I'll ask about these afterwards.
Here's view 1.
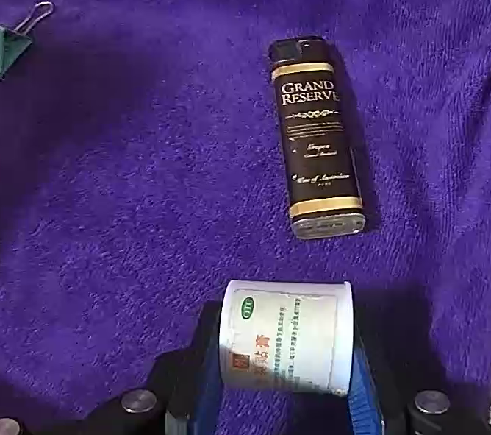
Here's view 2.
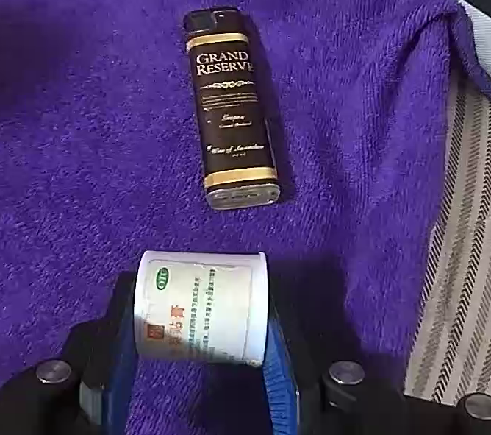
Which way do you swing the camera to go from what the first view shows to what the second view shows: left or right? right
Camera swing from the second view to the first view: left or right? left
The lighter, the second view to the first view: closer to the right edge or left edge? right edge
